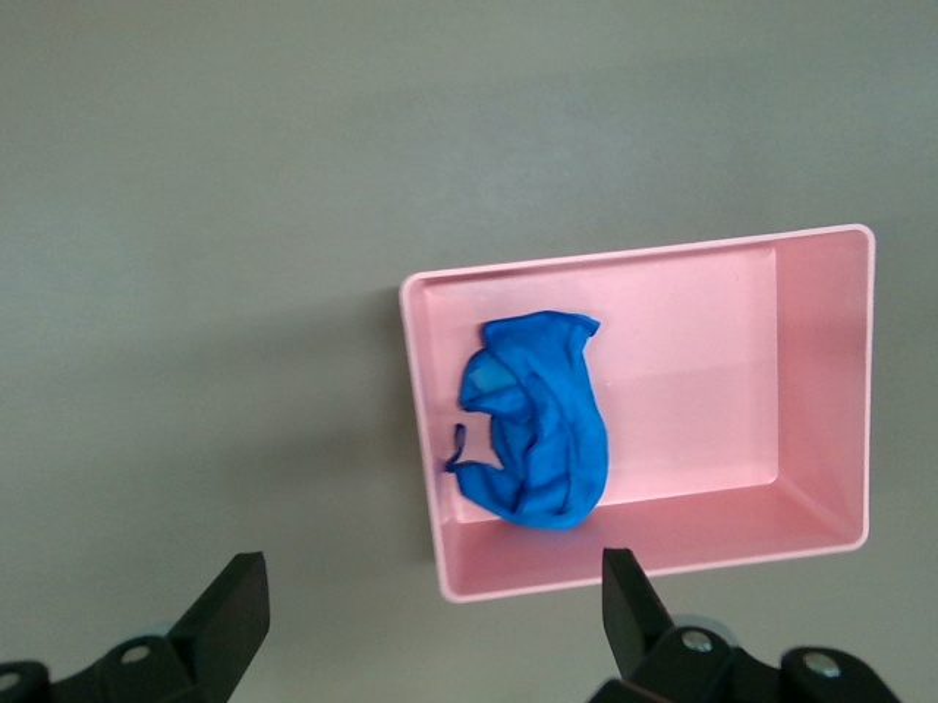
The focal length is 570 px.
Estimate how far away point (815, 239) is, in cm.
43.0
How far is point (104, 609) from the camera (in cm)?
51.5
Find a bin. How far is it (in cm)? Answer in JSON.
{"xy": [821, 292], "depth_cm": 43.4}
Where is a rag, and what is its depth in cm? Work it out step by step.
Location: (538, 416)
Opposite edges: (518, 524), (554, 310)
Size in pixels = sqrt((554 - 518)**2 + (524 - 310)**2) = 217 px
Real size ~ 18.4 cm
Depth = focal length * real size / size in pixels = 570 * 18.4 / 217 = 48.3 cm
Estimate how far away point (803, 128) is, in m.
0.46
